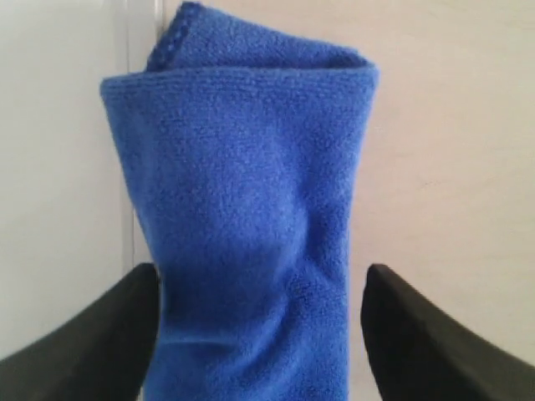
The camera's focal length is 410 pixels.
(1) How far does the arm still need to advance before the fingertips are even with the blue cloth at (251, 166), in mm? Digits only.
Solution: 13
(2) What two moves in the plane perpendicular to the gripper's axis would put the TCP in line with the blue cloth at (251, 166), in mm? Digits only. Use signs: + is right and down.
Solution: [-4, -34]
